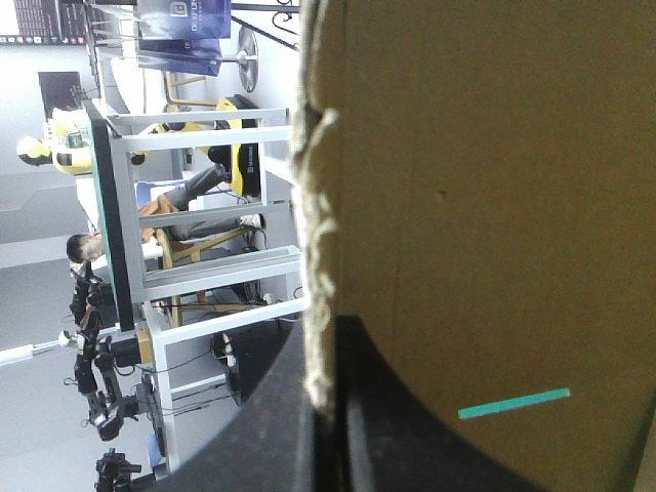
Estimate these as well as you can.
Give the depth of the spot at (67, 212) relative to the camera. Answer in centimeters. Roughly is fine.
454 centimeters

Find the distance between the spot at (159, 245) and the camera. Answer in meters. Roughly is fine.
3.29 meters

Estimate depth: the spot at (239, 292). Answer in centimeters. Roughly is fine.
362 centimeters

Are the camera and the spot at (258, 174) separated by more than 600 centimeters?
no

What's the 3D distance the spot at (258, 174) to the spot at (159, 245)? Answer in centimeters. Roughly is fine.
79 centimeters

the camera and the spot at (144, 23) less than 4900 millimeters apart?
yes

